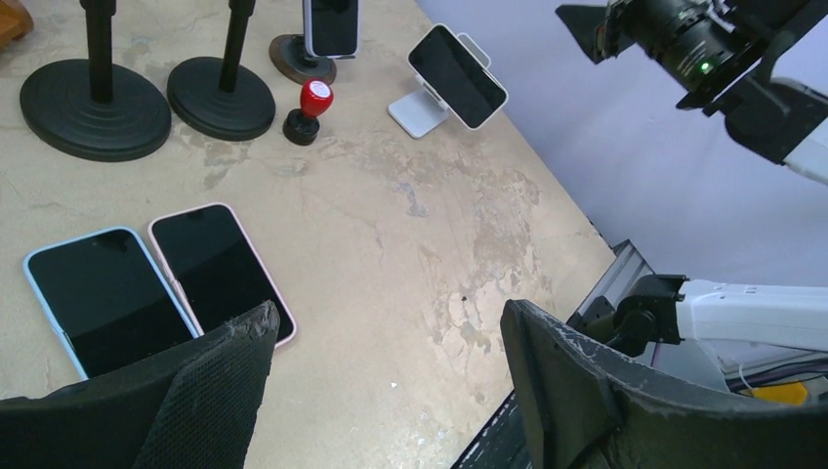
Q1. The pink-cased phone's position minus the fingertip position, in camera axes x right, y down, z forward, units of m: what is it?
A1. (-0.186, -0.057, 0.251)

